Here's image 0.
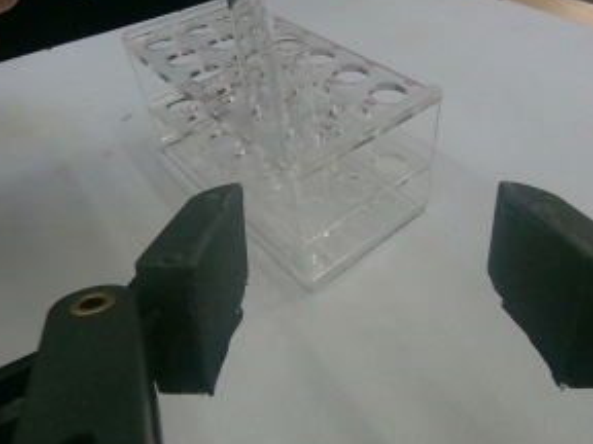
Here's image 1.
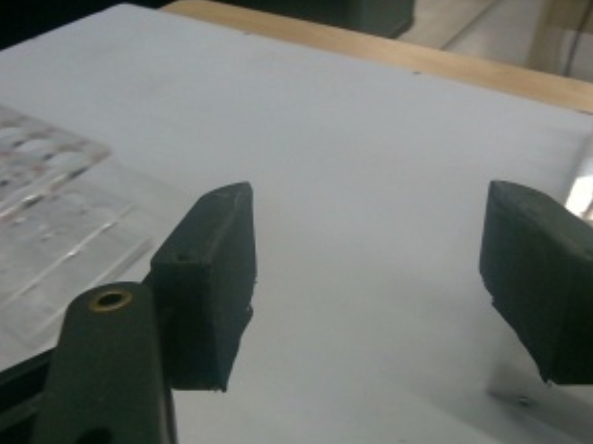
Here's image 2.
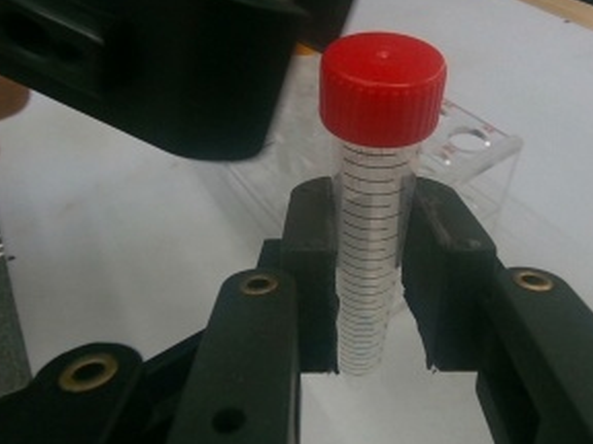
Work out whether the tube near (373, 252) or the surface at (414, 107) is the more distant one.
The tube near (373, 252).

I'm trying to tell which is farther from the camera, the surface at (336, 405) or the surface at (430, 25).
The surface at (430, 25).

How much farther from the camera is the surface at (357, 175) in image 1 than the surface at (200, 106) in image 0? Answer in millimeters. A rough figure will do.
106 mm.

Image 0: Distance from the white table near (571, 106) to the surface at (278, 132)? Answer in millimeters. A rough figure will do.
230 mm.

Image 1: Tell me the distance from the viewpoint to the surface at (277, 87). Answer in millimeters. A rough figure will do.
404 mm.

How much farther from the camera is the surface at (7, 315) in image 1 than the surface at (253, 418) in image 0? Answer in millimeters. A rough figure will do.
75 mm.

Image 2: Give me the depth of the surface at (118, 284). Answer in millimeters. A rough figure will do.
241 mm.

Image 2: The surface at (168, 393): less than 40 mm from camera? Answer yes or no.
No.

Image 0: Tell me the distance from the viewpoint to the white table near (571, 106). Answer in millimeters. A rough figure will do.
290 mm.

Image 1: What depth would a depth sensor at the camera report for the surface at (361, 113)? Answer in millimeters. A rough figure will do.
364 mm.

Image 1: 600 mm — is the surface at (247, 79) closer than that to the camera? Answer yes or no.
Yes.

